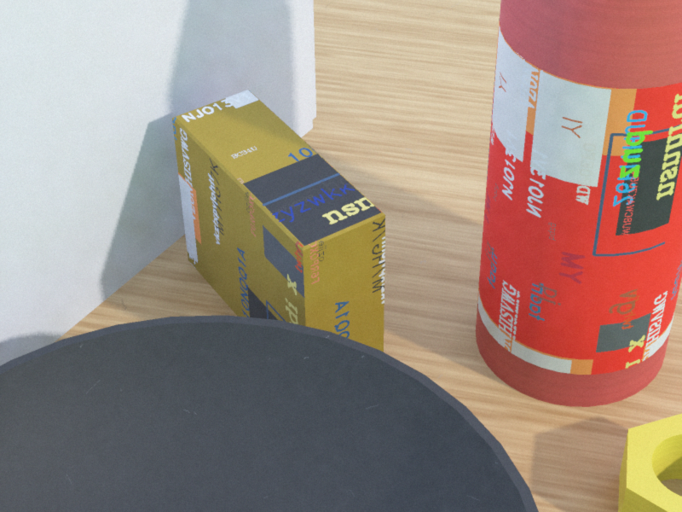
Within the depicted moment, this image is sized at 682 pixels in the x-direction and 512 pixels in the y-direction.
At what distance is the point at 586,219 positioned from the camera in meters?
0.379

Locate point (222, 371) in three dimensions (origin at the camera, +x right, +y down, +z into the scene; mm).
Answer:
(-35, 35, 400)

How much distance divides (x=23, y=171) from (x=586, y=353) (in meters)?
0.182

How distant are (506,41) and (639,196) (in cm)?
5.7

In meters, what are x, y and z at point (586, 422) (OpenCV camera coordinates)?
(0.078, 0.053, 0.424)

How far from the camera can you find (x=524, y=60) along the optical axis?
36.0 centimetres

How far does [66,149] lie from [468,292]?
0.147m

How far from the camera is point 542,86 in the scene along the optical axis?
1.178 ft

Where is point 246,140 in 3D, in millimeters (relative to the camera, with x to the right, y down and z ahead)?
(-30, -37, 432)

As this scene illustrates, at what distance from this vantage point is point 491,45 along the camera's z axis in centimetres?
59.1

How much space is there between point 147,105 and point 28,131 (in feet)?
0.180

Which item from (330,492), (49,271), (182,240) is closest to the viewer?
(330,492)

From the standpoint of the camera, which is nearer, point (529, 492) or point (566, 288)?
point (529, 492)

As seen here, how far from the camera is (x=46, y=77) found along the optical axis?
15.78 inches

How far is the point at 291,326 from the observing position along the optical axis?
1.296 feet

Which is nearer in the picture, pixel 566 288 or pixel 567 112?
pixel 567 112

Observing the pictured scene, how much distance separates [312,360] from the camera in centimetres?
39.4

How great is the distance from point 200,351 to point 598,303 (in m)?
0.119

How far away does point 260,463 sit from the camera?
0.396 m

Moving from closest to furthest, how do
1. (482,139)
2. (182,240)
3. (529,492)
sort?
(529,492), (182,240), (482,139)

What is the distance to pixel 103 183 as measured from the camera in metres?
0.443

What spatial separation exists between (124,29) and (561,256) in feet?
0.506

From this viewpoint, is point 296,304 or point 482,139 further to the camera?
point 482,139
